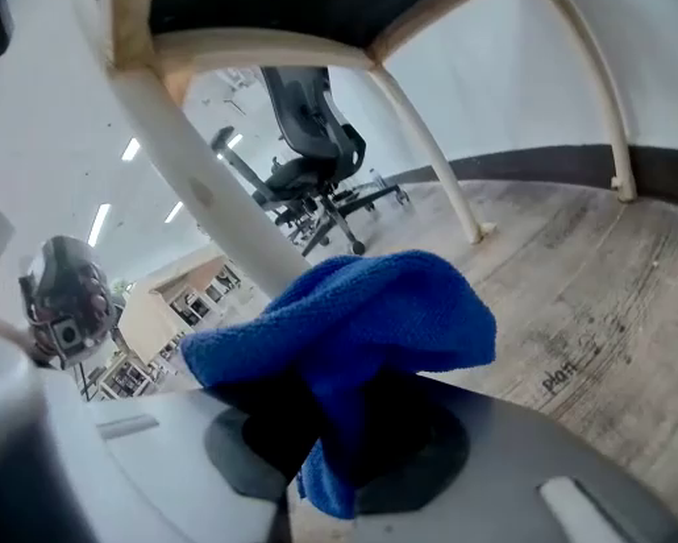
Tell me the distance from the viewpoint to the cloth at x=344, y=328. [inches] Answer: Close to 3.1 inches.
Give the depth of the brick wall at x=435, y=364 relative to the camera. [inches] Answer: This photo doesn't show any brick wall.
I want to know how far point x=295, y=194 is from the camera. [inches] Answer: That's 31.5 inches.
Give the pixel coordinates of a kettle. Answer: This image doesn't seem to have a kettle in it.
